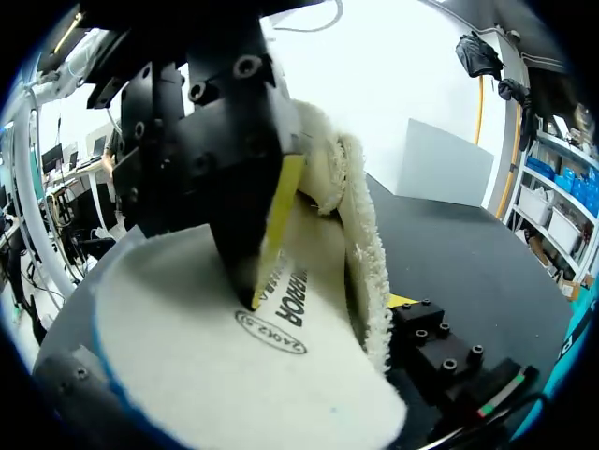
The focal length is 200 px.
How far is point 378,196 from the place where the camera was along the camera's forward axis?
0.310 meters

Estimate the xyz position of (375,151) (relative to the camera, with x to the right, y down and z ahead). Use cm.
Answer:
(16.5, -15.8, 39.1)

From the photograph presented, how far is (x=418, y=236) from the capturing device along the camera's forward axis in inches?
8.04

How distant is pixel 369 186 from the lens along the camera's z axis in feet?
1.156

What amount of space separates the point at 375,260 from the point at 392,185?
0.298m

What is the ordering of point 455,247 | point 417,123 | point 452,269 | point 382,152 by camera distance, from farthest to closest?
point 382,152 → point 417,123 → point 455,247 → point 452,269

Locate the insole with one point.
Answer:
(233, 366)

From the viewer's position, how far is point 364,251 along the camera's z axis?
81 mm

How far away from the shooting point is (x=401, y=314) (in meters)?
0.066

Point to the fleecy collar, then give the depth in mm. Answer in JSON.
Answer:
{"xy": [367, 226], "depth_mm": 84}

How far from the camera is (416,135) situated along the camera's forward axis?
0.877 feet

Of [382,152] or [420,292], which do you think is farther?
[382,152]

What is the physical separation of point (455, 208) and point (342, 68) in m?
1.016

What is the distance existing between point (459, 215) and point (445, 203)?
5.2 centimetres

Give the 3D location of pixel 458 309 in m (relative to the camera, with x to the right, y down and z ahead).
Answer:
(0.126, 0.069, 0.109)

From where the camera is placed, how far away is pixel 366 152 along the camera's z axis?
445mm

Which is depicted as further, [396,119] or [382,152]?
[382,152]

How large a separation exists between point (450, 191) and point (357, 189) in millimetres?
369

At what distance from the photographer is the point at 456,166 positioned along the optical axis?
291 millimetres
